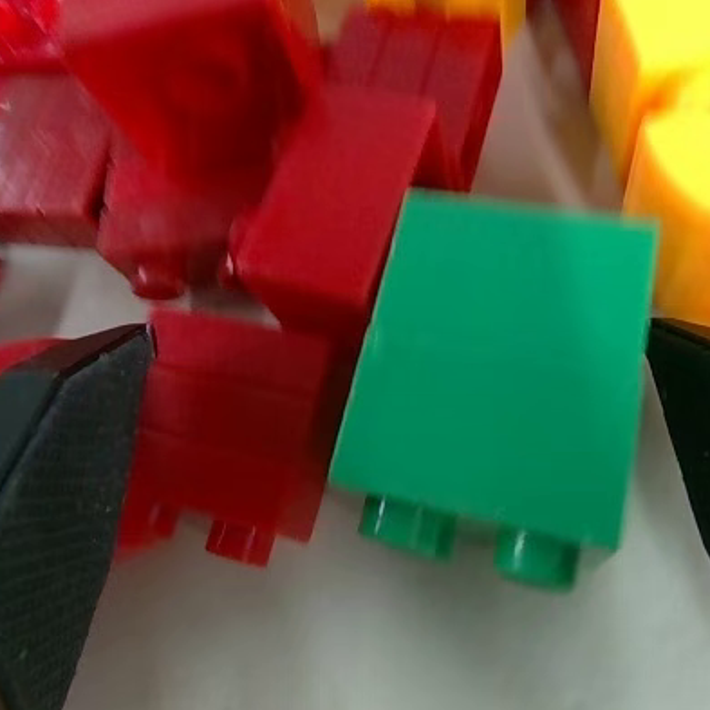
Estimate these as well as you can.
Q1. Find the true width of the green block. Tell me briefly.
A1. Looks like 1.2 inches.

